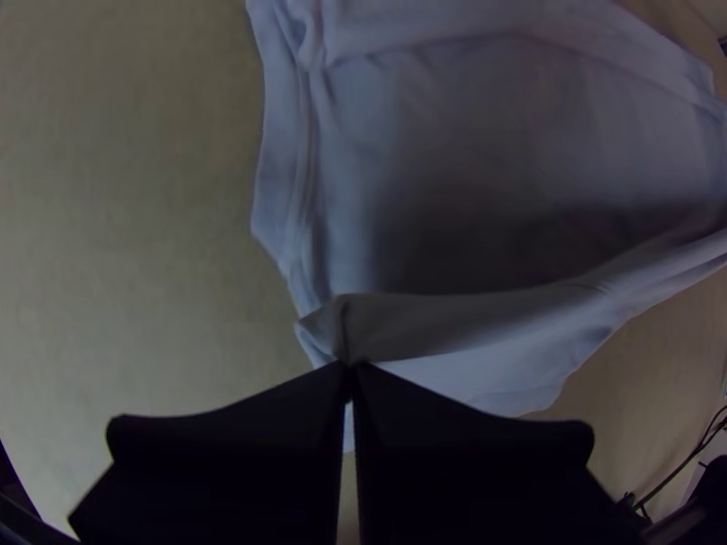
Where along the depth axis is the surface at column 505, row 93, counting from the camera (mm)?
192 mm
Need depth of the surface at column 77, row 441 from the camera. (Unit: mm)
161 mm
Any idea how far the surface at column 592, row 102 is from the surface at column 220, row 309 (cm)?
29.6 cm
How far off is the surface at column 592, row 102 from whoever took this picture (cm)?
20.1 cm
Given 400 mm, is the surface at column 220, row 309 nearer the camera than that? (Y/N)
Y
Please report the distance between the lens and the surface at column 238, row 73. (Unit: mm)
175 mm
